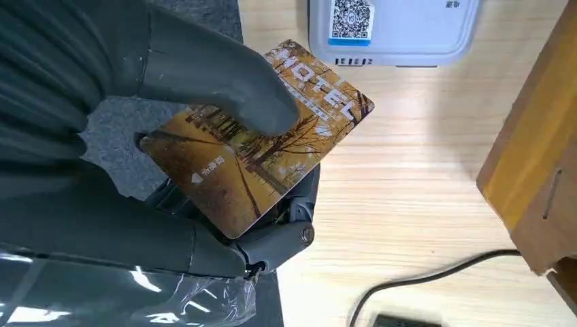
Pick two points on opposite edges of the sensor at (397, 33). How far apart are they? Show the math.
Real size ≈ 8.8 cm
Edge pixels: (309, 33), (473, 33)
Apparent size = 473 - 309 = 164 px
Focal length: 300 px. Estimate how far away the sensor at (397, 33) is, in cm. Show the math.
Depth = focal length * real size / apparent size = 300 * 8.8 / 164 = 16.1 cm
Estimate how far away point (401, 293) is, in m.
0.301
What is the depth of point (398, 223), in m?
0.257
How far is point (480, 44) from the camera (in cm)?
17.8
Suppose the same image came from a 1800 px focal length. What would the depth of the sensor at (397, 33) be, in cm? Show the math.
Depth = focal length * real size / apparent size = 1800 * 8.8 / 164 = 96.6 cm
